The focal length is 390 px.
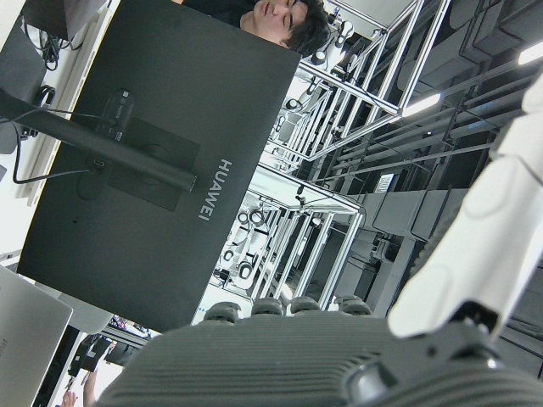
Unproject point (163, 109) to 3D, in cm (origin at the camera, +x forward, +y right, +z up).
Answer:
(64.9, -18.0, 16.0)

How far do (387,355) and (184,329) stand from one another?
0.163 ft

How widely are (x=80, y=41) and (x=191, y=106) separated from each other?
0.321 m

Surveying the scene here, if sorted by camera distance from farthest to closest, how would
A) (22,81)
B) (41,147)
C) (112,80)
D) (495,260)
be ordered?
(41,147), (112,80), (22,81), (495,260)

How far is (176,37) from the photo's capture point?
0.650 meters

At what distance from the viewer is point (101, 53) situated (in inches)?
25.48

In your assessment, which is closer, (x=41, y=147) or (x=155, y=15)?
(x=155, y=15)

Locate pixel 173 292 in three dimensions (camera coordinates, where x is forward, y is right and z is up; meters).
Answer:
(0.660, -0.166, -0.144)

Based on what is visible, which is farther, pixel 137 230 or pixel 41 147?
pixel 41 147

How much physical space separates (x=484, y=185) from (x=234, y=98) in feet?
1.945

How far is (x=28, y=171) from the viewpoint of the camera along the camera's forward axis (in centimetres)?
79.8

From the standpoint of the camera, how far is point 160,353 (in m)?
0.092

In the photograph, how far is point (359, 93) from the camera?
225.2cm

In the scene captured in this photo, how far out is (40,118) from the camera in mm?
545

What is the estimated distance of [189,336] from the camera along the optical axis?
96mm

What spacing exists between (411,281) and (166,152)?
60.1 cm

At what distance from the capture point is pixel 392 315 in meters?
0.094

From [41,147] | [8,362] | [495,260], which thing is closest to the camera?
[495,260]

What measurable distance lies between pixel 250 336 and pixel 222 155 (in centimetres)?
57.4

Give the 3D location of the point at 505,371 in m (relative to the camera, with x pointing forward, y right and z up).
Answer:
(0.076, 0.045, -0.032)

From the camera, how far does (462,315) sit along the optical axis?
0.279 ft

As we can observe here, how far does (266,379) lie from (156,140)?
2.008ft

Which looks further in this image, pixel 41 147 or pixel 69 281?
pixel 41 147
